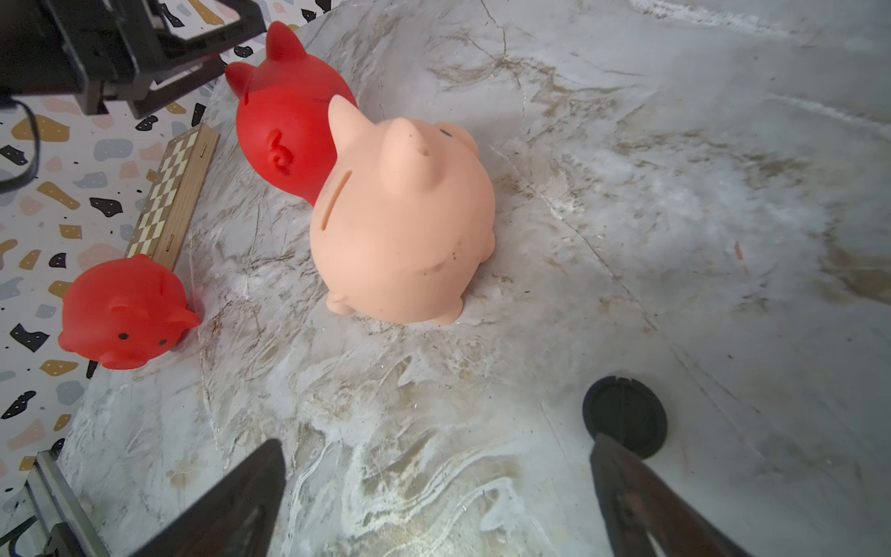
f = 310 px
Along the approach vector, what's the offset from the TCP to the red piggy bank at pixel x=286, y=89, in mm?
Approximately 212 millimetres
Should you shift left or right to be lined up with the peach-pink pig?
Left
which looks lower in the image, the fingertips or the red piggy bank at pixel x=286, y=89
The fingertips
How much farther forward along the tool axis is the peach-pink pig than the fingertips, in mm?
Approximately 81 millimetres
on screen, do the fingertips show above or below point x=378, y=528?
Above
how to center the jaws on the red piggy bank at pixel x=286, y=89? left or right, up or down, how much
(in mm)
120 millimetres left, then 100 millimetres up
